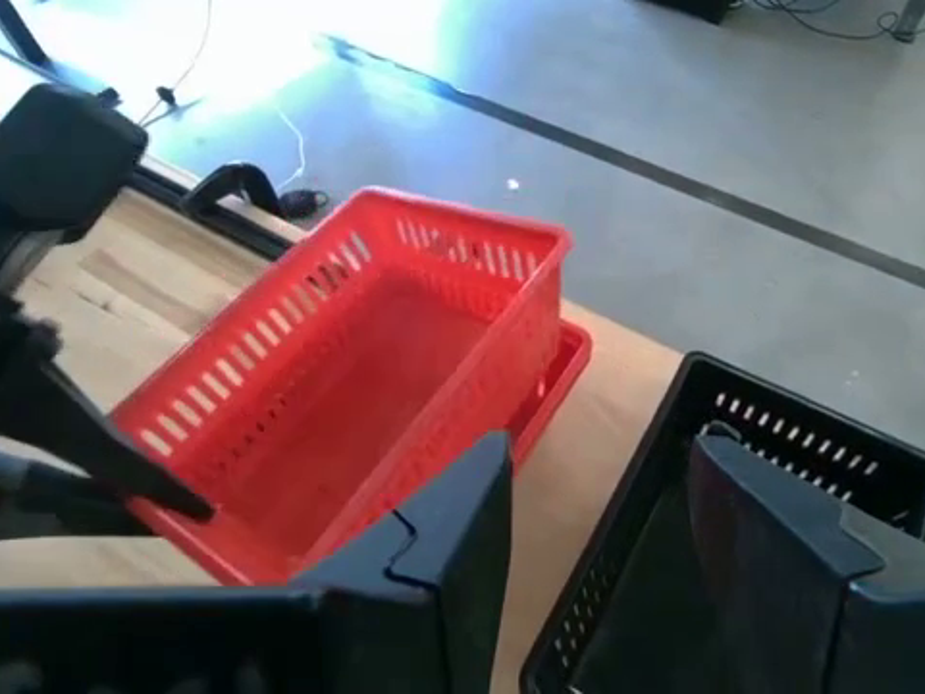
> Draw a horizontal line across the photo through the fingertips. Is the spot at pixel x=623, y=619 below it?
yes
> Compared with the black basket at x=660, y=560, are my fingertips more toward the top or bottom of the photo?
top
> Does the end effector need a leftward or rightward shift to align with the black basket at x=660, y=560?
right
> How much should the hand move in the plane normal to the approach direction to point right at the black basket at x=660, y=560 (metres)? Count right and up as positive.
[0.042, -0.133]
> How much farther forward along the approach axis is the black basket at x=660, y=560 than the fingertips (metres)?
0.137
